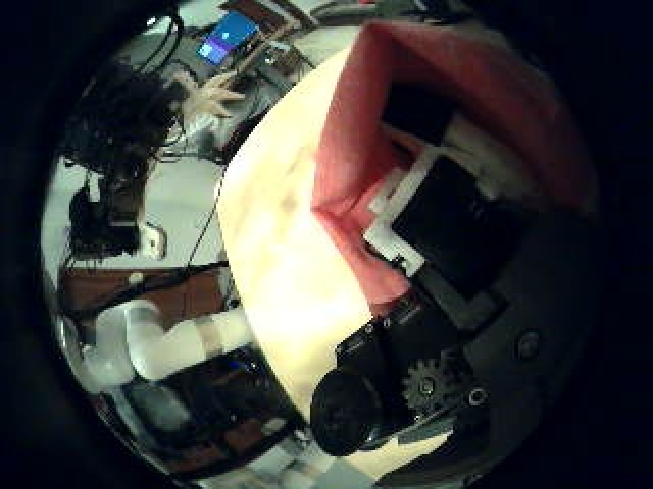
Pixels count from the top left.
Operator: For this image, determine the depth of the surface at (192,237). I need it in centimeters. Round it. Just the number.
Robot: 139
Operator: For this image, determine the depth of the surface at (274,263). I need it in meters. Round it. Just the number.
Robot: 0.26
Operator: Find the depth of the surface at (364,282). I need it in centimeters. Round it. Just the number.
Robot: 15
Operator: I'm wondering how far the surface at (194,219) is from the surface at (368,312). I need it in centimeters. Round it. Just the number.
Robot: 210
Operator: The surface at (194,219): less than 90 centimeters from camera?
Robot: no
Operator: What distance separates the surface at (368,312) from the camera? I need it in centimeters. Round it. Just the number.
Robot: 17
